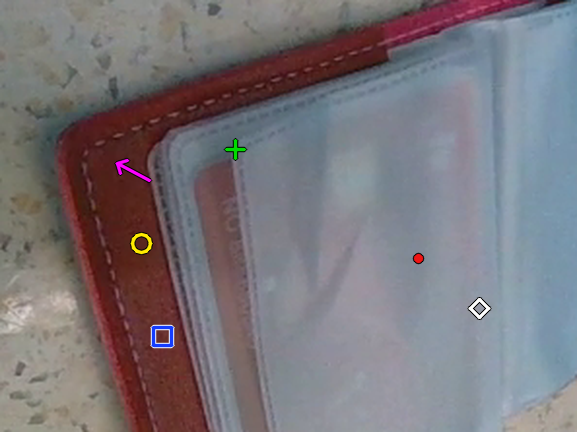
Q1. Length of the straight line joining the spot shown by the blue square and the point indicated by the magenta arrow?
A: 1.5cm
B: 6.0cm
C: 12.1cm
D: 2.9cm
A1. D: 2.9cm

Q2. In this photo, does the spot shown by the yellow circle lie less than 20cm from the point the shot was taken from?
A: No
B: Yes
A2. B: Yes

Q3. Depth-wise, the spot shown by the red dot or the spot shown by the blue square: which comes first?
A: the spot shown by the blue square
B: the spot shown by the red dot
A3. A: the spot shown by the blue square

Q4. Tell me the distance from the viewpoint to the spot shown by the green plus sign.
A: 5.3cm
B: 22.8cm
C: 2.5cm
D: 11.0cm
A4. D: 11.0cm

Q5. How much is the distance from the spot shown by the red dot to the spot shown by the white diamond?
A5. 2.3cm.

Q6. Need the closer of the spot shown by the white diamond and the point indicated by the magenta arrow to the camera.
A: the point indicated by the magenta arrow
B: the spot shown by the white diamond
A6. A: the point indicated by the magenta arrow

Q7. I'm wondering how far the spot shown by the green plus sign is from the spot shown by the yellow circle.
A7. 1.9cm.

